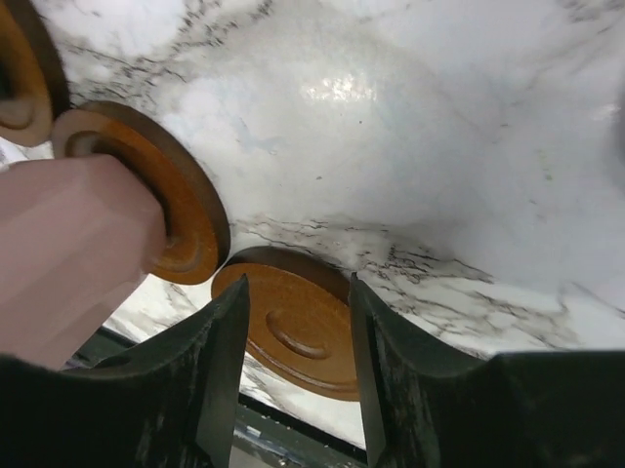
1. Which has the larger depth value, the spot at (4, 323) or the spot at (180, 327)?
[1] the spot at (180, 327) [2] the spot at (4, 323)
[2]
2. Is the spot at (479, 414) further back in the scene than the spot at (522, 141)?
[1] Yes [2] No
[2]
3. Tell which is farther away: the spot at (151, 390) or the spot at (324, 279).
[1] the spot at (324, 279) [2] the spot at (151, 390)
[1]
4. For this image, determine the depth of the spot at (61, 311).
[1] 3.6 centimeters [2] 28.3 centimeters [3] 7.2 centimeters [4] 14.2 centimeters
[4]
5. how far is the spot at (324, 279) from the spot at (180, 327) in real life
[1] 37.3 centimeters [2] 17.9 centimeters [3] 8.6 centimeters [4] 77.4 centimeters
[3]
